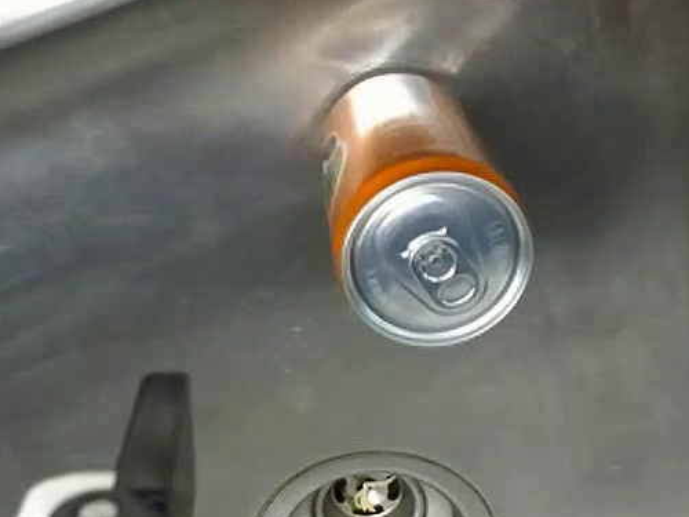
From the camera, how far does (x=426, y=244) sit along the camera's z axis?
0.930 ft

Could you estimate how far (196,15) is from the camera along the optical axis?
0.350m

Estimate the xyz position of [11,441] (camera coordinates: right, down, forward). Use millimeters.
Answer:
(-142, 78, 417)

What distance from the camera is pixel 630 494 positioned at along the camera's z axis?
0.454 m

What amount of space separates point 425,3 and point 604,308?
0.146 metres

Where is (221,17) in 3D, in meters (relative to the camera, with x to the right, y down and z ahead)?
(-0.043, -0.084, 0.351)

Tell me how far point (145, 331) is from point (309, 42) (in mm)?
134

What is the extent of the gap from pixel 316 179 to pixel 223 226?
4.0 cm

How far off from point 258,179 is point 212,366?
0.085 metres

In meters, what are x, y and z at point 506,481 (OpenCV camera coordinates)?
(0.072, 0.100, 0.453)

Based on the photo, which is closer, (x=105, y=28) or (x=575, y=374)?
(x=105, y=28)

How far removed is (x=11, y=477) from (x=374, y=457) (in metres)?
0.158

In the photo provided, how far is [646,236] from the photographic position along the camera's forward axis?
40.1cm

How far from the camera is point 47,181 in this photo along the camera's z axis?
37.2cm

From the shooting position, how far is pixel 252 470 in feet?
1.446

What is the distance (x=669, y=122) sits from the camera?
37.3 cm

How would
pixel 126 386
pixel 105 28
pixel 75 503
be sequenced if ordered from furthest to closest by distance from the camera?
pixel 126 386, pixel 105 28, pixel 75 503

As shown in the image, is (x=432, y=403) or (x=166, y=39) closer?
(x=166, y=39)

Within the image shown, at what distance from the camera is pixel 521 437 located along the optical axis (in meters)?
0.442

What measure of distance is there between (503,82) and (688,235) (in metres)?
0.095

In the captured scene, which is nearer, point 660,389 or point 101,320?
point 101,320

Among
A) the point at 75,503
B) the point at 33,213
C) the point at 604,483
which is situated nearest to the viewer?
the point at 75,503

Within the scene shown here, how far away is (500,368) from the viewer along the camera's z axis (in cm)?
42.7
